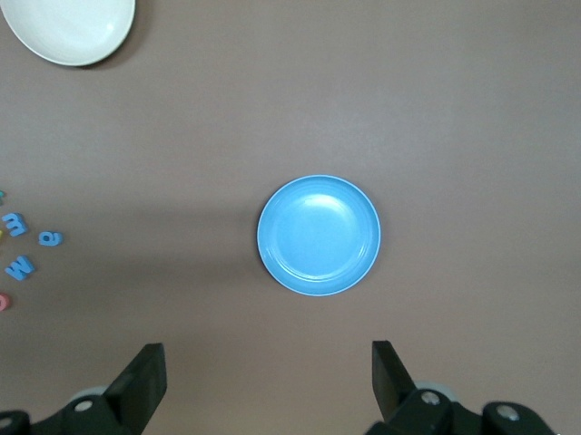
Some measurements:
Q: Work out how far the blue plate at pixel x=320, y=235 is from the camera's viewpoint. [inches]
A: About 22.8 in
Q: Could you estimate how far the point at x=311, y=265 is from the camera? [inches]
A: About 23.0 in
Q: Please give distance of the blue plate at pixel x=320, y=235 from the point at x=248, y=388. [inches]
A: About 12.0 in
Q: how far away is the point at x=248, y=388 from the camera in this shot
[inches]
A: About 24.4 in
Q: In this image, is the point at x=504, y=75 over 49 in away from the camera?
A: No
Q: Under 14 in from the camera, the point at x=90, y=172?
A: No
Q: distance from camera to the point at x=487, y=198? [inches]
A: About 22.6 in
